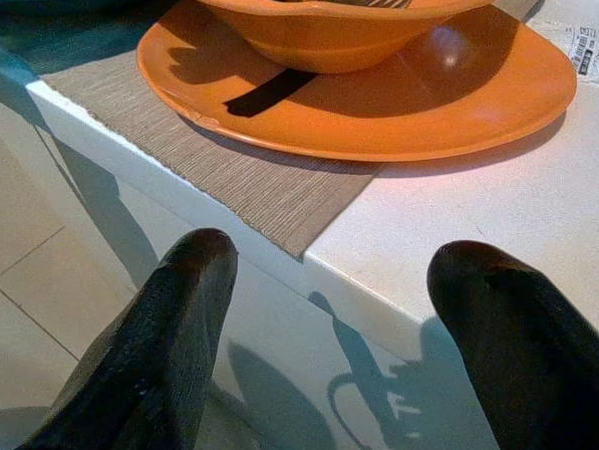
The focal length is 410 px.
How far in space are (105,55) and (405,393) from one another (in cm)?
25.1

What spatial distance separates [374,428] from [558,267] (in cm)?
19.7

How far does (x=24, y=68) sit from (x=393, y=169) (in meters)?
0.22

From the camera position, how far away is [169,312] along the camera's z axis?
0.218 ft

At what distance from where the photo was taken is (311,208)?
6.83 inches

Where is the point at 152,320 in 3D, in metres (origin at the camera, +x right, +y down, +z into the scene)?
(-0.023, 0.015, 0.065)

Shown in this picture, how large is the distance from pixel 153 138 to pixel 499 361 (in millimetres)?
177

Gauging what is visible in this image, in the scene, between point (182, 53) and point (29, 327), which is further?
point (29, 327)

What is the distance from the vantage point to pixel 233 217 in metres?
0.17

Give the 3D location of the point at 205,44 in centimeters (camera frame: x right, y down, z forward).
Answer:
(-5.4, -10.3, 23.3)

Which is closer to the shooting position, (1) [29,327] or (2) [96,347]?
(2) [96,347]

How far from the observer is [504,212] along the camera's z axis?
17.2cm

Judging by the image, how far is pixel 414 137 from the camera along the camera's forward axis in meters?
0.19

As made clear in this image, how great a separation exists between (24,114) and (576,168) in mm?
317

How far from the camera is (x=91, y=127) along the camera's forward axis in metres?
0.21

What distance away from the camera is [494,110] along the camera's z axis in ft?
0.65

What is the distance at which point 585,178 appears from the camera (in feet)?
0.61

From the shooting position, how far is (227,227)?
0.18 meters

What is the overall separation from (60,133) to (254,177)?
139mm

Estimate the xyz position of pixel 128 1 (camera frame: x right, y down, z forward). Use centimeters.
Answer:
(-10.6, -13.8, 25.2)

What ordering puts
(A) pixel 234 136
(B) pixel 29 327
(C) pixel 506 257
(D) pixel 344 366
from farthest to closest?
(B) pixel 29 327, (D) pixel 344 366, (A) pixel 234 136, (C) pixel 506 257

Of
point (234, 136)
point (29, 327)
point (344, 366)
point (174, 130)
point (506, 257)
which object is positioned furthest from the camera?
point (29, 327)
